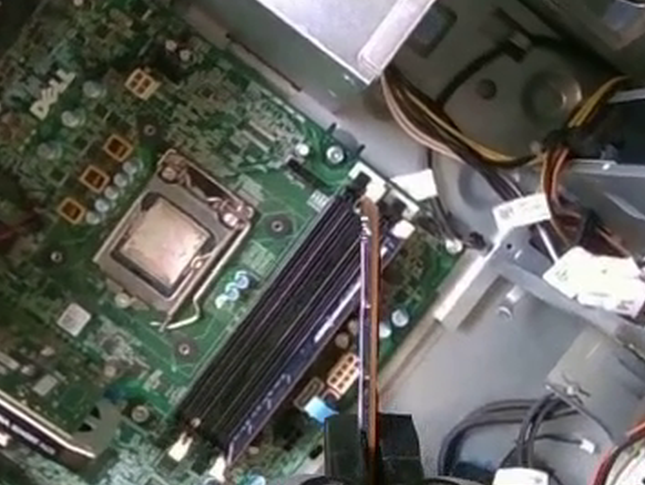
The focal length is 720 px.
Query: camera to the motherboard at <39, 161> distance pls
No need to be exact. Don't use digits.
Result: Three hundred thirty-five millimetres
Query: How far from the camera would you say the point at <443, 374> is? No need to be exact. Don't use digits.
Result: Three hundred seventy-seven millimetres
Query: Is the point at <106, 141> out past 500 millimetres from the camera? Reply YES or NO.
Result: NO
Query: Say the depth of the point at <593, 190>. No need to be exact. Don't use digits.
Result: Three hundred eight millimetres
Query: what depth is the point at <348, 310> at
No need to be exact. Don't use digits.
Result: Three hundred twenty-eight millimetres
